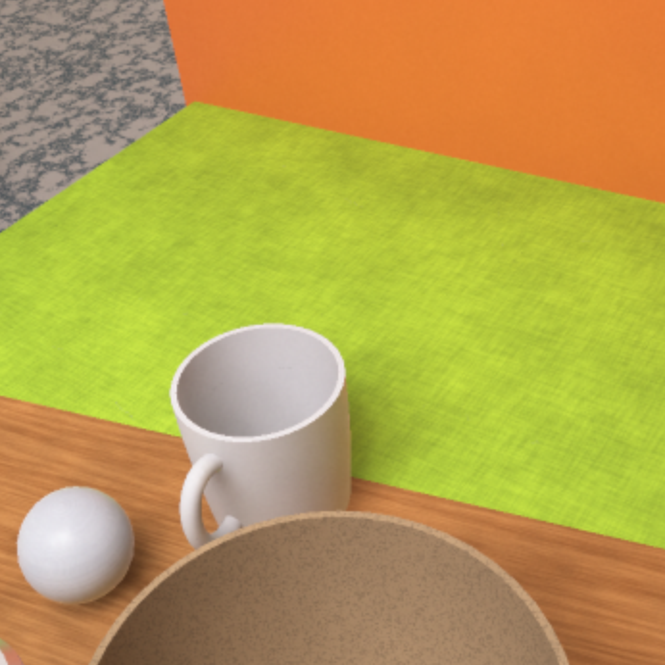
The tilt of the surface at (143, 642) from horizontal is 87 deg.
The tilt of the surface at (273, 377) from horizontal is 87 deg.
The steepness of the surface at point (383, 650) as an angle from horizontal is 70 deg.
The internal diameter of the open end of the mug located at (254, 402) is 0.081 metres.
